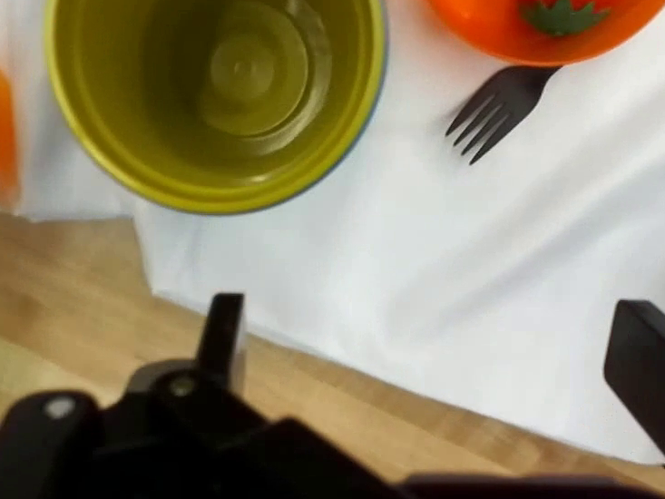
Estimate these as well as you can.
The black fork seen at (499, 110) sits 12.8 inches from the camera.
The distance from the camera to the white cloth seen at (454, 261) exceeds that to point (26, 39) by 1.9 inches.
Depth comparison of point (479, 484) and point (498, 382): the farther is point (498, 382).
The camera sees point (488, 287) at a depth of 13.5 inches.
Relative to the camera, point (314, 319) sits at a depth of 13.3 inches.
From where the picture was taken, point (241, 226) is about 12.6 inches away.
